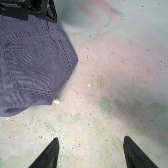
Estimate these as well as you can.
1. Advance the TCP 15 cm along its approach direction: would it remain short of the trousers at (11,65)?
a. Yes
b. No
b
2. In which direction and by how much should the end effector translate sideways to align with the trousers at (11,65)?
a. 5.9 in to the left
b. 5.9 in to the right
a
